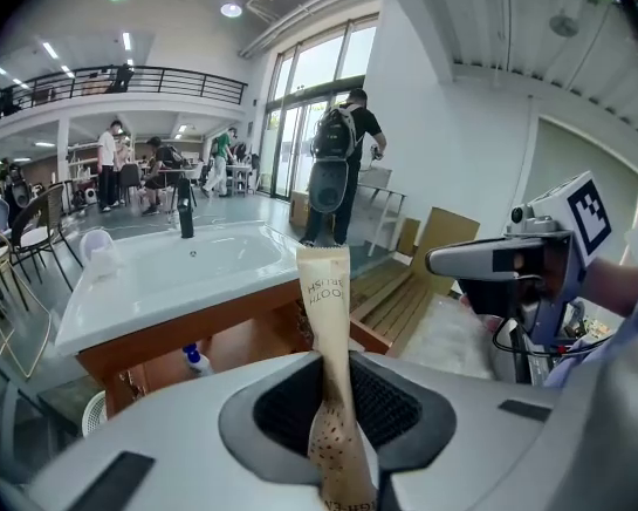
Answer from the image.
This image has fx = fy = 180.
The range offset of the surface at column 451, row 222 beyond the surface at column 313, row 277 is 1.64 m.
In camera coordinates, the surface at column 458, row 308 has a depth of 1.70 m.
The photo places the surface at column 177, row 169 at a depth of 1.96 m.
